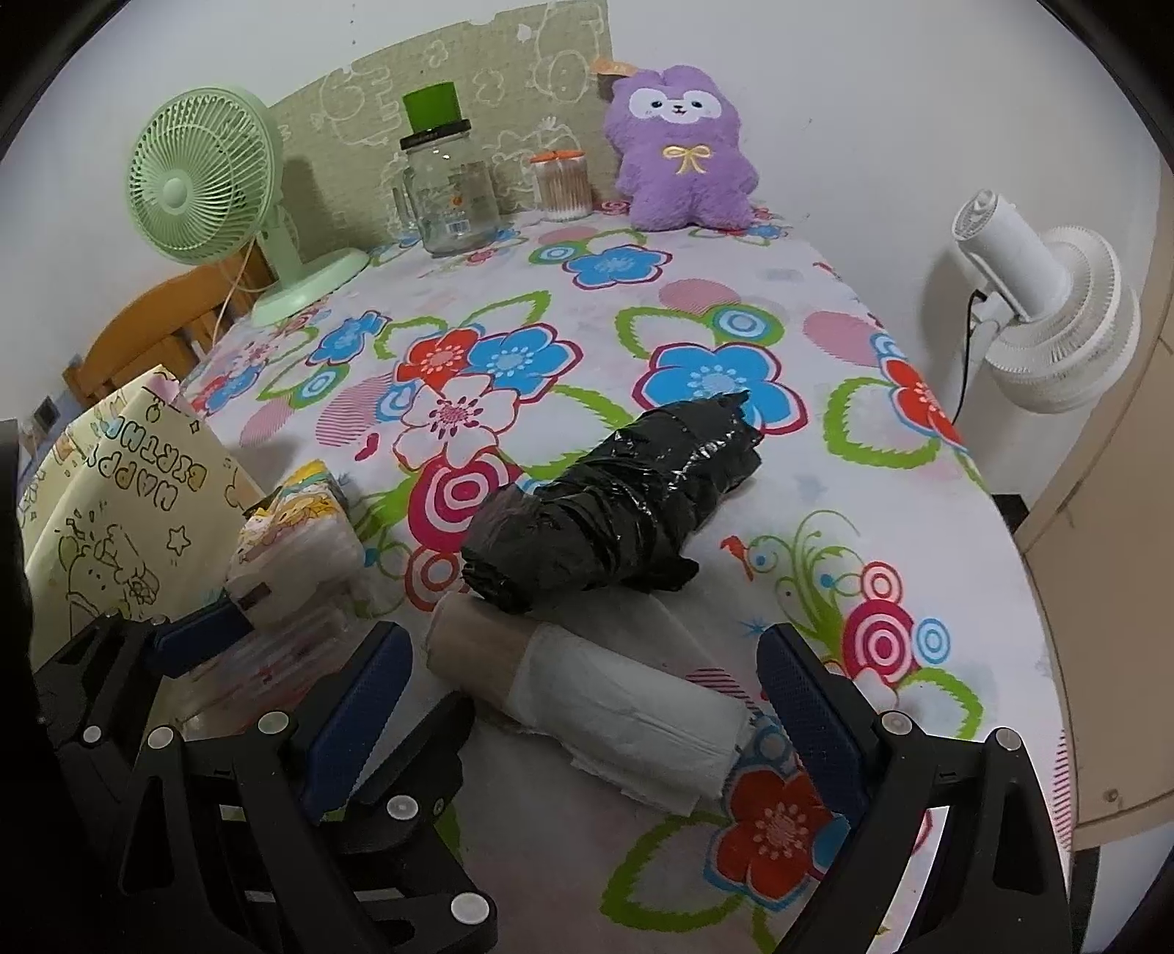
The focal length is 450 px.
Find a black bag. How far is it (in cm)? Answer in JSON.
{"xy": [617, 518], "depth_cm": 12.2}
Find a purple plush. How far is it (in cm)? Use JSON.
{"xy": [670, 124], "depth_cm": 30.2}
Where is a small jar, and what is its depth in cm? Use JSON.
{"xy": [446, 177], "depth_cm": 33.4}
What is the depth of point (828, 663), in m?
0.12
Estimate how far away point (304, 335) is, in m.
0.35
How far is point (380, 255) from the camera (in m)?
0.47
